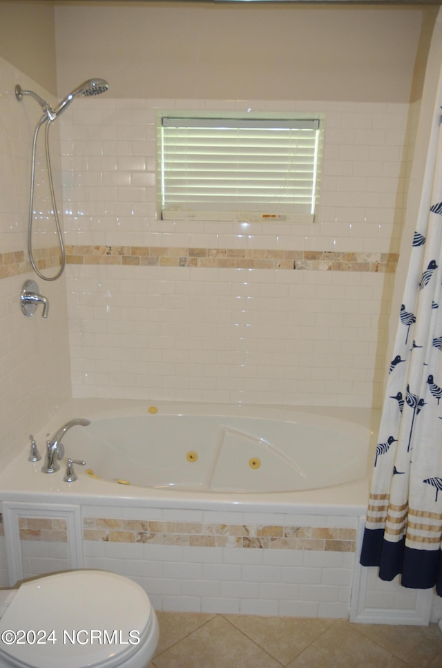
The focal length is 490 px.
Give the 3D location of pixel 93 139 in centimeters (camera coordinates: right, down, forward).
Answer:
(-67, -102, 260)

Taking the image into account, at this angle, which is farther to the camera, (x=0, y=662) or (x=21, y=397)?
(x=21, y=397)

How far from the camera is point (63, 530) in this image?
1.96 m

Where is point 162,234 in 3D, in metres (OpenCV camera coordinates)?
(-0.32, -0.54, 2.68)

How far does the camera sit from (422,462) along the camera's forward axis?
1.73m

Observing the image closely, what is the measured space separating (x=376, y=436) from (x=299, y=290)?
0.86 metres

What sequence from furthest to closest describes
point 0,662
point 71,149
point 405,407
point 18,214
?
point 71,149 > point 18,214 > point 405,407 > point 0,662

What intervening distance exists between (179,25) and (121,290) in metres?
1.38

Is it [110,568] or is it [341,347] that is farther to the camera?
[341,347]

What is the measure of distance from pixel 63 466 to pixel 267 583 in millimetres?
986

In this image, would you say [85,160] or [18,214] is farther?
[85,160]

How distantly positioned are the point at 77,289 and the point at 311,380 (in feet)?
4.66

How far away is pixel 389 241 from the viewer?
2.62m

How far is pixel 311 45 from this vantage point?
2.47 metres

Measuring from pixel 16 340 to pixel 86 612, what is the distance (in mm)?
1171

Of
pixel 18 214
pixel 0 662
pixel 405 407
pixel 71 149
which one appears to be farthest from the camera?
pixel 71 149

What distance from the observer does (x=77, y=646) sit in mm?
1303

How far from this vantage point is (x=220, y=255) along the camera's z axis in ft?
8.80

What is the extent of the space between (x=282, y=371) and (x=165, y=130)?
4.80 feet

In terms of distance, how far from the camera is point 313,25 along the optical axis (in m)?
2.45

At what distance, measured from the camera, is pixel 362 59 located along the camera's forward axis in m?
2.47

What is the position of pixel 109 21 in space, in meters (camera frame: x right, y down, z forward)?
(-0.56, -1.57, 2.48)

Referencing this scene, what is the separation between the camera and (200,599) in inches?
79.6
